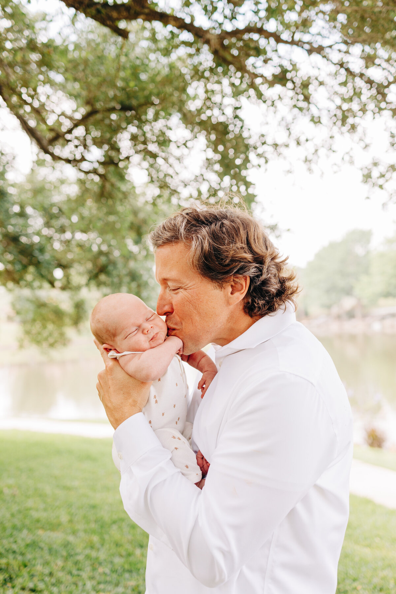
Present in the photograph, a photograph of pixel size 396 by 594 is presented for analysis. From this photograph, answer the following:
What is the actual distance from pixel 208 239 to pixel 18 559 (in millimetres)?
3603

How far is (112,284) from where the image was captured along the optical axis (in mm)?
8086

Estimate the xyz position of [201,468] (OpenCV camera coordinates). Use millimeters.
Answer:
(14, 675, 1584)

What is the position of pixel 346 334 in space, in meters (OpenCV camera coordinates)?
(10.72, 2.71, 29.08)

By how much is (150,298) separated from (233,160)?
431 cm

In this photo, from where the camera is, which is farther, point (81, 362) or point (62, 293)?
point (81, 362)

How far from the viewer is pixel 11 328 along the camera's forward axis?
14523 mm

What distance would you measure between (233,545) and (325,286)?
103 ft

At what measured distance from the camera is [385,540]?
465 cm

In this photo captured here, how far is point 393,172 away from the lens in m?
4.29

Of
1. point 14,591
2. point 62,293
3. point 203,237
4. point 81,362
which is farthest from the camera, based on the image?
point 81,362

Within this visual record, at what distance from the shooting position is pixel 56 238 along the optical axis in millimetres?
8055

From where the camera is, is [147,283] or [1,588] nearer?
[1,588]

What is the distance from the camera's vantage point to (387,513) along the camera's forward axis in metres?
5.48

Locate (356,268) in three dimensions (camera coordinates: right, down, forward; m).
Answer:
(11.95, -2.16, 30.41)

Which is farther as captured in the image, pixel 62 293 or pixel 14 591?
pixel 62 293

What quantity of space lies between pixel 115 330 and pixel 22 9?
4.73 m

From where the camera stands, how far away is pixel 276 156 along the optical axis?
4777 millimetres

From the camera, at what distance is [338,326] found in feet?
99.0

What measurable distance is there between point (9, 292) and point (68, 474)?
496cm

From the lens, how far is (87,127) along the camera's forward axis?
15.9 ft

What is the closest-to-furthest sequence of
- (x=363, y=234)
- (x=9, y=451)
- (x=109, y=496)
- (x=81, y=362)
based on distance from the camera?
(x=109, y=496)
(x=9, y=451)
(x=81, y=362)
(x=363, y=234)

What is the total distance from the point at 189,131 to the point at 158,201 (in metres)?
1.30
